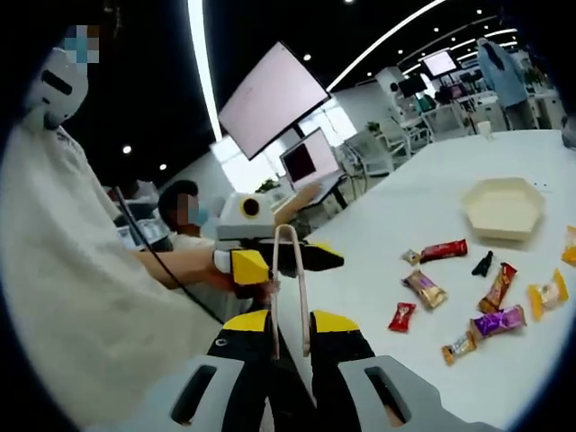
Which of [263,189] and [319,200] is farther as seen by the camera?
[263,189]

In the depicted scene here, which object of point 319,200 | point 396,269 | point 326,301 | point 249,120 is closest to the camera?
point 396,269

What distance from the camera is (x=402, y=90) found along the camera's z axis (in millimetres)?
2564

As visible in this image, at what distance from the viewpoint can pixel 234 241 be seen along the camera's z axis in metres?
0.241

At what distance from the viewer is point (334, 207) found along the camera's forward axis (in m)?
2.200

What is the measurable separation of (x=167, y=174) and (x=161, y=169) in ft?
1.106

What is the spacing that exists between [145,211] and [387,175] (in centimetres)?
302.6

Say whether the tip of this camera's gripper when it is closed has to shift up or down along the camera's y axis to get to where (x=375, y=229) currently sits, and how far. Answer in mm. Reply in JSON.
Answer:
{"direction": "up", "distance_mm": 39}

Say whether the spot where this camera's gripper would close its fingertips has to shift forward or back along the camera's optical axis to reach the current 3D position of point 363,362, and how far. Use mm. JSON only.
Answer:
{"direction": "back", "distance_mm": 75}

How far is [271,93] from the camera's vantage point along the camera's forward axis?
2.302 feet

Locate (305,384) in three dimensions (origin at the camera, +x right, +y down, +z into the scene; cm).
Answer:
(2.0, 23.0, 19.8)

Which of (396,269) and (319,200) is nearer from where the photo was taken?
(396,269)

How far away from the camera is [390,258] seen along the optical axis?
1.135 feet

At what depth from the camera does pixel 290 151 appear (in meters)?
0.987

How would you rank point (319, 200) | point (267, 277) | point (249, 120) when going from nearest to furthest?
point (267, 277), point (319, 200), point (249, 120)

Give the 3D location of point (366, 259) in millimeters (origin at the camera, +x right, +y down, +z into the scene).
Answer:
(165, 81, 393)

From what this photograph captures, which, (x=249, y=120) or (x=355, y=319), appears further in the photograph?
(x=249, y=120)

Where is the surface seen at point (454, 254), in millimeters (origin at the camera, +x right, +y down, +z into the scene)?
(273, 52, 231)

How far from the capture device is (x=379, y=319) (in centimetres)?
24.0

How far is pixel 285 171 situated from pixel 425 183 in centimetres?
75.4

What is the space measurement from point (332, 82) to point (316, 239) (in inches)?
189.80

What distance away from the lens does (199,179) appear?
4014mm

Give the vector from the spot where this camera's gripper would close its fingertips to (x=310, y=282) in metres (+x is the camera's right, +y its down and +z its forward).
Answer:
(0.033, 0.087, 0.315)

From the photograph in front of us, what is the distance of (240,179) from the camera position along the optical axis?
13.582ft

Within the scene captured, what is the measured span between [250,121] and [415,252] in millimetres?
911

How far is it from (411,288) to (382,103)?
576.4 centimetres

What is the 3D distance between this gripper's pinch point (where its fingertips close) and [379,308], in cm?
20.1
